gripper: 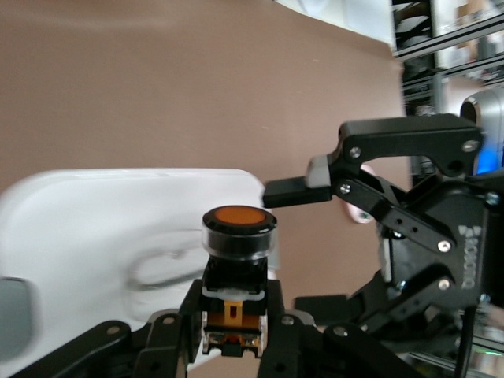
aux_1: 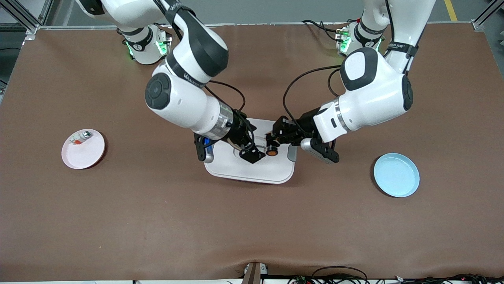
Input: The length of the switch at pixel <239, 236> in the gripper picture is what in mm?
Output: 67
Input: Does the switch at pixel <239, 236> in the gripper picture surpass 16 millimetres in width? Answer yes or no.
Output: Yes.
